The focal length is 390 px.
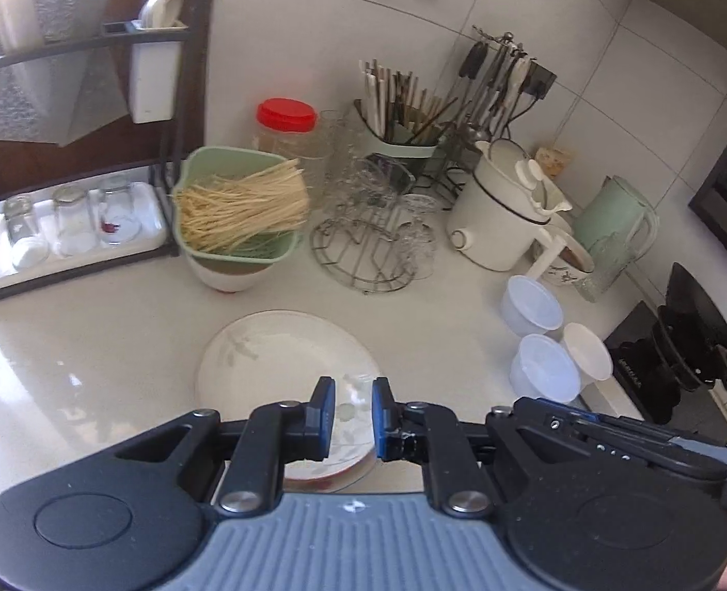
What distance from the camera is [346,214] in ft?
1.810

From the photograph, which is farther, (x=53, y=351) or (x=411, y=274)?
(x=411, y=274)

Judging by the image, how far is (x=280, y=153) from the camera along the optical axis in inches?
20.27

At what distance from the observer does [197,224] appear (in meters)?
0.391

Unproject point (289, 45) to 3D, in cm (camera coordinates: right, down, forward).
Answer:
(-11.1, -38.0, 49.5)

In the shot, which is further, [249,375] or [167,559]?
[249,375]

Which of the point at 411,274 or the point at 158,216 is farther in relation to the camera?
the point at 411,274

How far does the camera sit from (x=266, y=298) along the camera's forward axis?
1.594 ft

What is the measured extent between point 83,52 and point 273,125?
1.003 ft

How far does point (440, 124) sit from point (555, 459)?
77.3cm

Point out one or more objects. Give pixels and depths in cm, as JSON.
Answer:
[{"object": "black dish rack", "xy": [67, 179], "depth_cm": 37.3}, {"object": "white bowl", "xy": [230, 280], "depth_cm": 41.7}, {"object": "white tabletop", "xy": [98, 344], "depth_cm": 35.5}]

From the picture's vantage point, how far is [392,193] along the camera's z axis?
54.3 centimetres

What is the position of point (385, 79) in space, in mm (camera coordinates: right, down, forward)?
(35, -325, 523)

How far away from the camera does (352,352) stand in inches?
16.97

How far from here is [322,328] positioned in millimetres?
428

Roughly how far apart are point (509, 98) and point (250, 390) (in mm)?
692

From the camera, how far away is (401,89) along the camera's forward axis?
0.575 m

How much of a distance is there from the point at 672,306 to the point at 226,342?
0.870 metres
